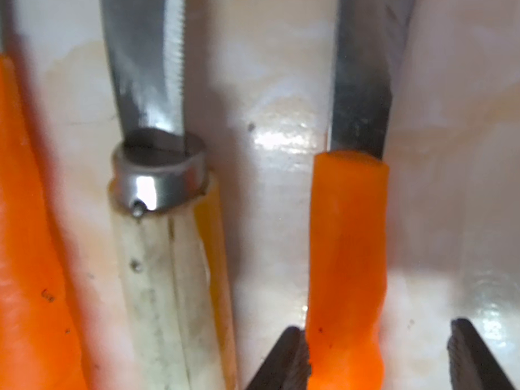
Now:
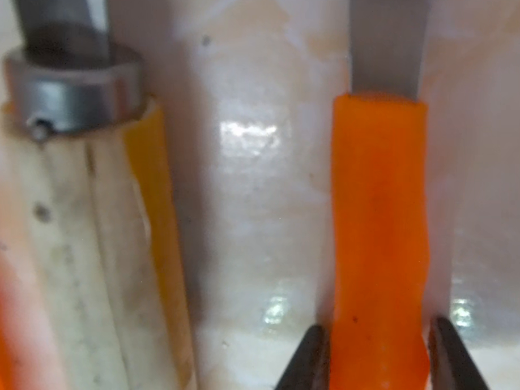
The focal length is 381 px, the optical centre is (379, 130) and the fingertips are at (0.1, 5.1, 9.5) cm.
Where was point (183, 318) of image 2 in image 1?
[230, 339]
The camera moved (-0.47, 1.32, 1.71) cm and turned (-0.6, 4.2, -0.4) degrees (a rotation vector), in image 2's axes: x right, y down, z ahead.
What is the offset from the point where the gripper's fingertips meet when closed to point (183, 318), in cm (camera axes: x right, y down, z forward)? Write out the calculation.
Match in image 1: (230, 339)
Lens distortion: small, but non-square pixels can throw off triangulation
Depth by eye ≈ 8.4 cm
Right of the camera ≈ -4.3 cm
Down from the camera ≈ 3.9 cm
From the fingertips = (right, down, depth) - fingertips = (-4.3, 3.9, 8.4) - (0.1, 5.1, 9.5) = (-4.4, -1.2, -1.1) cm
If I closed now, would that point be between the fingertips? maybe
